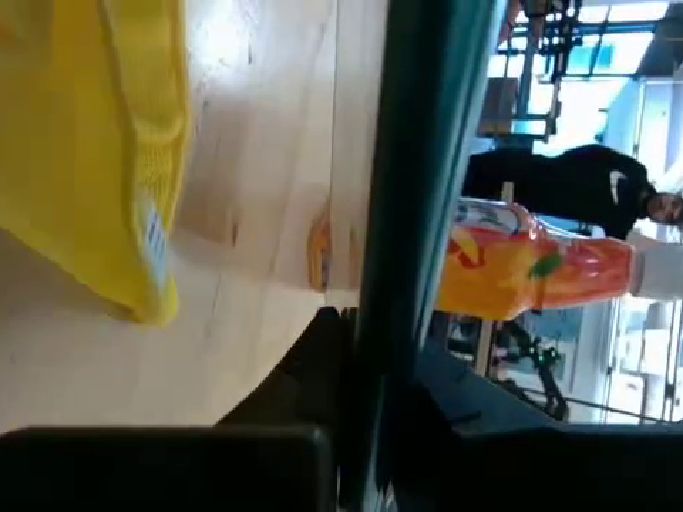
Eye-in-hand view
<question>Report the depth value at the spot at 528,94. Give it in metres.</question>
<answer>3.90 m</answer>
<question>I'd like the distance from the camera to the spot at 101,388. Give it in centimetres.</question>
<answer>17 cm</answer>
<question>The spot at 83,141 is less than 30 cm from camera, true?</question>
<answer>Yes</answer>
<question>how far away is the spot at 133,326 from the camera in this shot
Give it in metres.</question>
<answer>0.18 m</answer>
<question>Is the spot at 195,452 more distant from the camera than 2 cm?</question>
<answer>Yes</answer>
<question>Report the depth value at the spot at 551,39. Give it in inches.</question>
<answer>153 in</answer>
